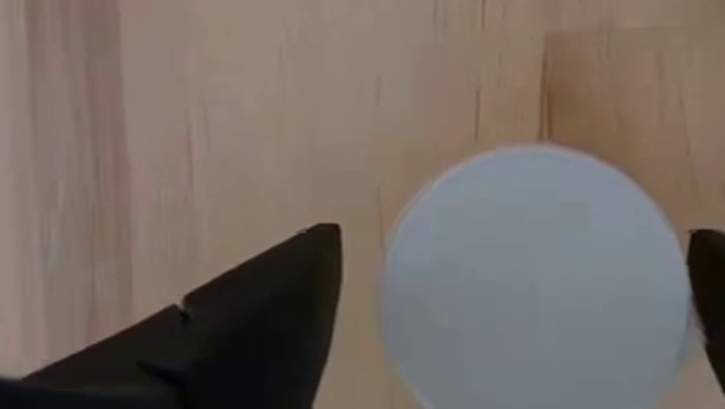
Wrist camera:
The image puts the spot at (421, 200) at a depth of 95 mm.
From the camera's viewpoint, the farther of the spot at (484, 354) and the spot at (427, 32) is the spot at (427, 32).
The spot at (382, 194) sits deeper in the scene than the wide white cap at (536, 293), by 75 mm.
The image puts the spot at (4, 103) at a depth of 188 mm.
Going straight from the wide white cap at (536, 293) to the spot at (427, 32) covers 87 mm.
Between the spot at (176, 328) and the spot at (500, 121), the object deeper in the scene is the spot at (500, 121).
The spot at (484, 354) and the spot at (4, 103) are 156 mm apart.
